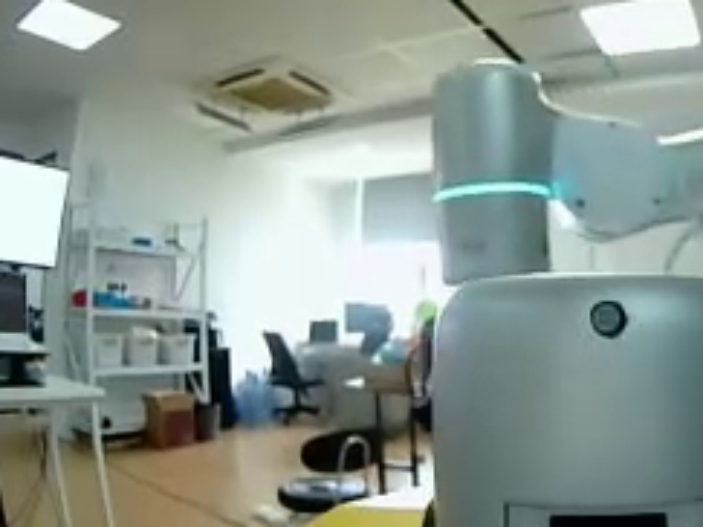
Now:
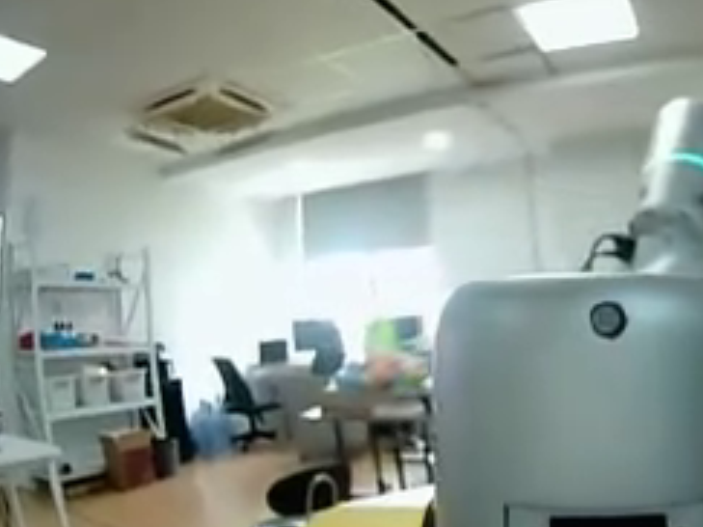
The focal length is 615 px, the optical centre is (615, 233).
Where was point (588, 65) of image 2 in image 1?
[651, 70]
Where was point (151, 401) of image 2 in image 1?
[198, 366]
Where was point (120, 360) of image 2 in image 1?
[170, 325]
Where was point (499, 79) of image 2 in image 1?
[562, 79]
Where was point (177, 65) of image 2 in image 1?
[246, 44]
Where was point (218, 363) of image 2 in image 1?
[267, 336]
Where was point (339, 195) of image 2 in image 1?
[401, 183]
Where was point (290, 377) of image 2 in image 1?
[338, 357]
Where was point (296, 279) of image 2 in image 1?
[352, 261]
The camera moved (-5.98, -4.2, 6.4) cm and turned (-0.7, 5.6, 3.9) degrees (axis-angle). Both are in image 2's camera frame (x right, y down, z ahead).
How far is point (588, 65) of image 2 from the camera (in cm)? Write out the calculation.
Match in image 1: (651, 70)
Lens distortion: small
With the camera's turn undone = (651, 70) rotated by (0.7, -5.6, -3.9) degrees = (579, 62)
Disparity in x = 579 - 588 = -9 px, too small to triangulate
Estimated depth: about 402.7 cm
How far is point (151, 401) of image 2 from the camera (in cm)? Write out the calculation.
Match in image 1: (198, 366)
Lens distortion: too large to triangulate
Estimated depth: about 353.7 cm
